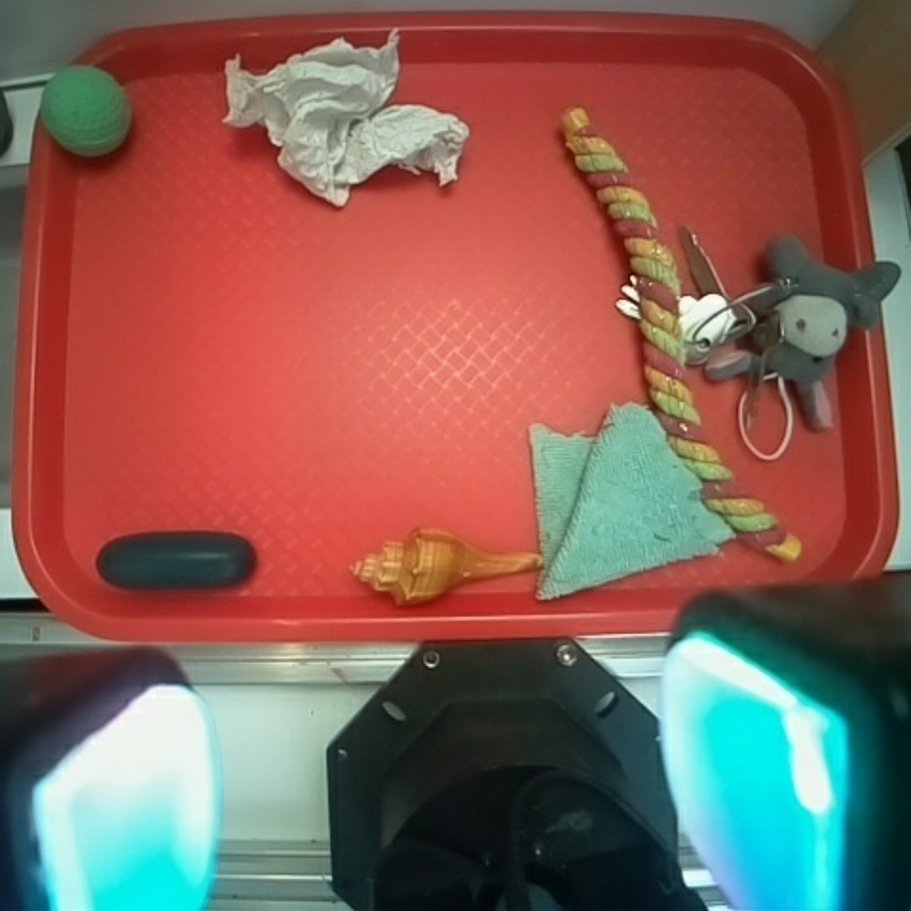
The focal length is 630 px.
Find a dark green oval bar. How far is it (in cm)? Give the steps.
Pixel: (177, 558)
Edge pixels: (97, 560), (255, 560)
Size in pixels = 255 - 97 = 158 px
Real size: about 6.6 cm
Distance from the camera = focal length * real size / size in pixels = 630 * 6.6 / 158 = 26.3 cm
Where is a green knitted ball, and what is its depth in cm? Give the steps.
Pixel: (84, 107)
Edge pixels: (38, 111), (131, 111)
Size in pixels = 131 - 38 = 93 px
Real size: about 4.3 cm
Distance from the camera = focal length * real size / size in pixels = 630 * 4.3 / 93 = 29.1 cm
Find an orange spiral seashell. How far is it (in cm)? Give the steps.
Pixel: (429, 566)
Edge pixels: (437, 531), (453, 587)
Size in pixels = sqrt((453 - 437)^2 + (587 - 531)^2) = 58 px
Real size: about 2.4 cm
Distance from the camera = focal length * real size / size in pixels = 630 * 2.4 / 58 = 26.1 cm
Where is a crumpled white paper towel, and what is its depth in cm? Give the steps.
Pixel: (344, 124)
Edge pixels: (331, 42), (357, 185)
Size in pixels = sqrt((357 - 331)^2 + (185 - 42)^2) = 145 px
Real size: about 6.0 cm
Distance from the camera = focal length * real size / size in pixels = 630 * 6.0 / 145 = 26.1 cm
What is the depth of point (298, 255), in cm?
29.2
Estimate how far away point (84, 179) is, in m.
0.294
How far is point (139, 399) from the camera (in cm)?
28.5
